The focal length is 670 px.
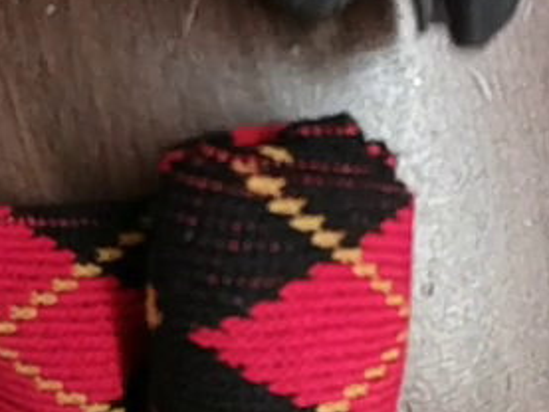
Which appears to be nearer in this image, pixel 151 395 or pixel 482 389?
pixel 151 395

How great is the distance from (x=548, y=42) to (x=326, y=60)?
0.143 feet

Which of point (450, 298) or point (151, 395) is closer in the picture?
point (151, 395)

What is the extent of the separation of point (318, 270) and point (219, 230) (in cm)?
1.2

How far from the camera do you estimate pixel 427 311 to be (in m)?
0.113

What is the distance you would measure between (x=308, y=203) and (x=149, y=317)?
25mm

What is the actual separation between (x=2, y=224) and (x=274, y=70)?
4.7 centimetres

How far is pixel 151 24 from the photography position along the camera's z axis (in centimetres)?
9.8

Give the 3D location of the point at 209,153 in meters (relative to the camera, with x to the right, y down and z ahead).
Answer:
(-0.008, -0.006, 0.078)

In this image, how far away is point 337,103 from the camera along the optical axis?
0.105 metres

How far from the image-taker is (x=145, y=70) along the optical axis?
98 millimetres

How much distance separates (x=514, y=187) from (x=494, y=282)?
0.017 metres

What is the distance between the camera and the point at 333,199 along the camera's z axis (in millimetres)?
77

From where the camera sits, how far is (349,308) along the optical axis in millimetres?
78

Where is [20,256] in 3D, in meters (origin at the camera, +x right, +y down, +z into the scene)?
(-0.034, 0.007, 0.085)

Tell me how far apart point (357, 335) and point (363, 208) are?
0.015 metres

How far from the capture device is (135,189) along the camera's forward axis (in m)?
0.100

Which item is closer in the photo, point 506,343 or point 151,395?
point 151,395

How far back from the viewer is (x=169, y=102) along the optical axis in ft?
0.326

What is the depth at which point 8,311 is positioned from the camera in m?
0.085

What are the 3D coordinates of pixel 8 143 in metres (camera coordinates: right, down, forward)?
(-0.040, -0.009, 0.095)
